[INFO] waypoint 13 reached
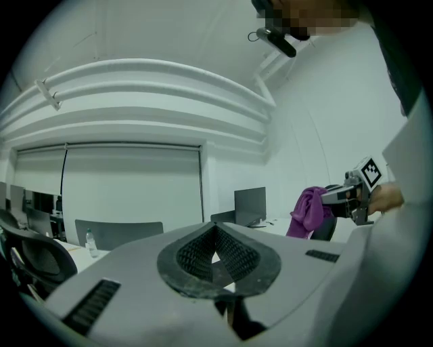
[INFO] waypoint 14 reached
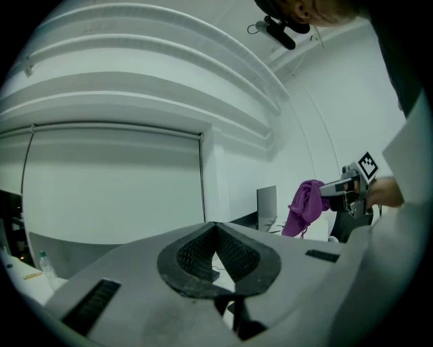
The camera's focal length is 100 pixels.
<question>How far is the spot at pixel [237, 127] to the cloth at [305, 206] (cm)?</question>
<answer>105.9 cm</answer>
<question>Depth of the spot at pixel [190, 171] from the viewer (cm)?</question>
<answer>87.3 cm</answer>
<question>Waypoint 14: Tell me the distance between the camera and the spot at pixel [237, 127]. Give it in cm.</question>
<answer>108.3 cm</answer>
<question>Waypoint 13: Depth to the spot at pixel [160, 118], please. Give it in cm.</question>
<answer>93.5 cm</answer>
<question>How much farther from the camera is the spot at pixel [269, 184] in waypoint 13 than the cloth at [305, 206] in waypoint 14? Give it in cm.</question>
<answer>129.2 cm</answer>
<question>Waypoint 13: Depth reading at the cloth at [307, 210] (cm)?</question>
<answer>20.1 cm</answer>
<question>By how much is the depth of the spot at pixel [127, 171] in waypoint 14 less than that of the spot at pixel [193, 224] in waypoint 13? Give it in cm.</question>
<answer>48.5 cm</answer>
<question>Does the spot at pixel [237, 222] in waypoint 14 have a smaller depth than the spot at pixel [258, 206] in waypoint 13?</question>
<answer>yes</answer>
